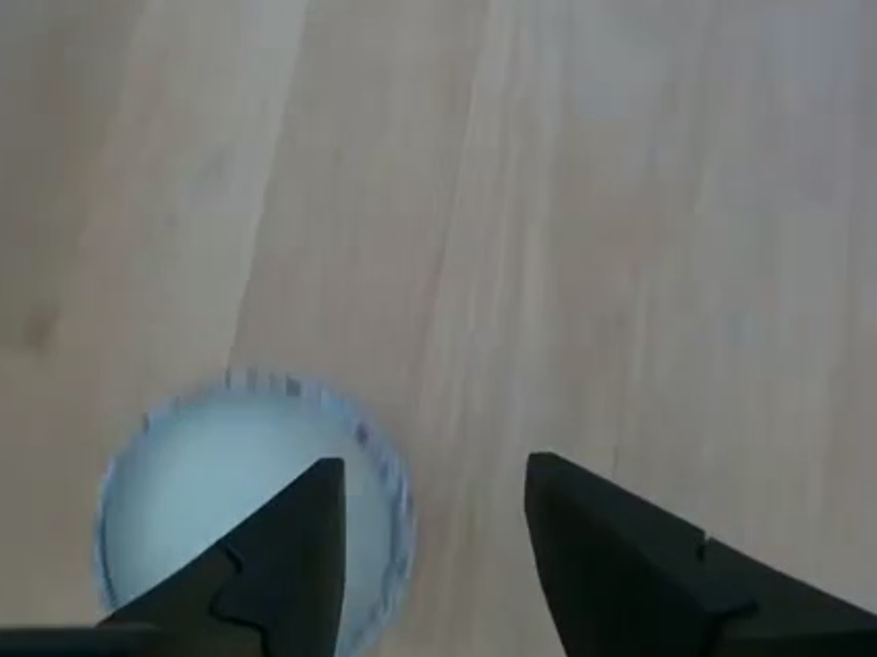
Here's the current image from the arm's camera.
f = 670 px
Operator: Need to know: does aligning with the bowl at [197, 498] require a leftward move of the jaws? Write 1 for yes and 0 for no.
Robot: 1
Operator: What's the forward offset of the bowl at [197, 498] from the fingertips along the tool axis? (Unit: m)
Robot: That'd be 0.014 m.
